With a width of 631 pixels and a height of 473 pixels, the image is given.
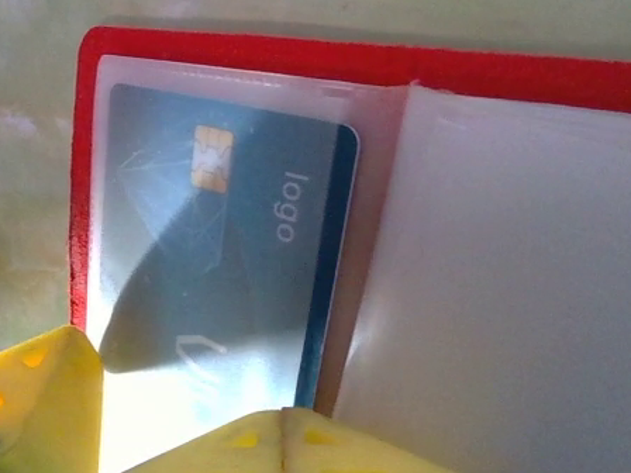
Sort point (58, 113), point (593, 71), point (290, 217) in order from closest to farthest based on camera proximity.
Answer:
point (593, 71) → point (290, 217) → point (58, 113)

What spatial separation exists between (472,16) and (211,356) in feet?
0.242

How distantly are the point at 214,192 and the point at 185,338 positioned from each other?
31 mm

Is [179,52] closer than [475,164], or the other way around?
[475,164]

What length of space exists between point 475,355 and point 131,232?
0.225 ft

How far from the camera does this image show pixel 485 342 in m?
0.084

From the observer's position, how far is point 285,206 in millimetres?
91

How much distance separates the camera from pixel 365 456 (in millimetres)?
75

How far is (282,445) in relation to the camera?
0.078 meters

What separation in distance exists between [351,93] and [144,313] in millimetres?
62

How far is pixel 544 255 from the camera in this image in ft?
0.255

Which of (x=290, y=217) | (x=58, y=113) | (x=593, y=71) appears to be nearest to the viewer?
(x=593, y=71)

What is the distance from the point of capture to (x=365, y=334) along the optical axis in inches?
3.58

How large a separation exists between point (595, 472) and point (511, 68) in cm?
5.6

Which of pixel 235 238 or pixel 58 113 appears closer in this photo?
pixel 235 238

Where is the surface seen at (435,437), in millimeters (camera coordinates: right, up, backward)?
(19, -32, -89)

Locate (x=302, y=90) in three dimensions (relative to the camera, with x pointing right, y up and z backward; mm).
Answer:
(-2, 23, -88)

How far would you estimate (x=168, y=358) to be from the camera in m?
0.111

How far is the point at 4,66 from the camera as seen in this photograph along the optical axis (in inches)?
5.39

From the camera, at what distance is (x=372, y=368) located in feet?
0.301

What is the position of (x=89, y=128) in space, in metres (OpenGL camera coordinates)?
(-0.049, 0.023, -0.115)

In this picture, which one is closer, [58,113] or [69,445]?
[69,445]
